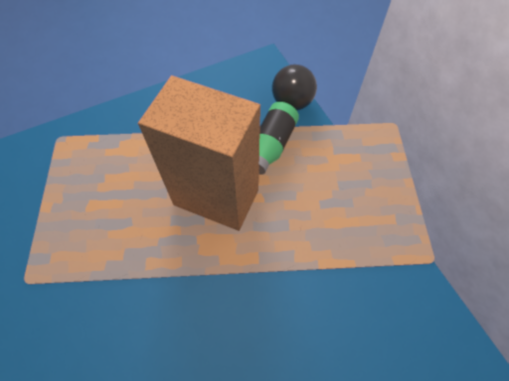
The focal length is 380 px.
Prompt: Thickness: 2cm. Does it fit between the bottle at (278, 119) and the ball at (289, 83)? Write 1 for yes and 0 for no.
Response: 0

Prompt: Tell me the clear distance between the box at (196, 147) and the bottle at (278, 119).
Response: 2cm.

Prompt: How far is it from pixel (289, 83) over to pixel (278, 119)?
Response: 6cm.

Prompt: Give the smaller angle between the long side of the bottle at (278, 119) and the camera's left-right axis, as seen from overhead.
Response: 66 degrees.

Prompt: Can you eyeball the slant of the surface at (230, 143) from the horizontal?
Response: 0 degrees.

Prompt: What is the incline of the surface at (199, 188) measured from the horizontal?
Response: 90 degrees.

